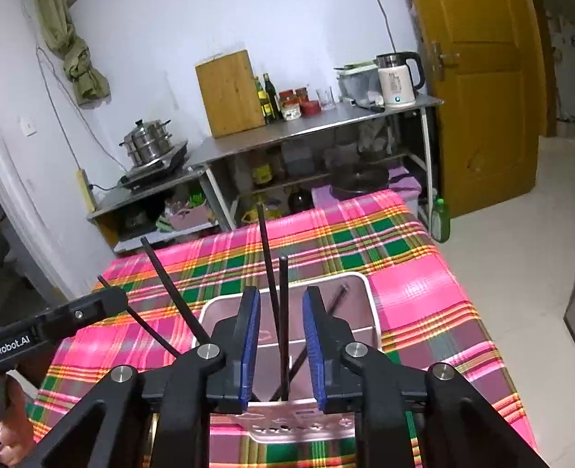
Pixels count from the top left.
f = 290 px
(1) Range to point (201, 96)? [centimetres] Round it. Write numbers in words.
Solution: one hundred forty-five centimetres
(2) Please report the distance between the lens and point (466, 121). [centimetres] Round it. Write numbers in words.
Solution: one hundred sixteen centimetres
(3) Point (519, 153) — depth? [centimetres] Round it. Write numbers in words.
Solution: one hundred twenty-six centimetres
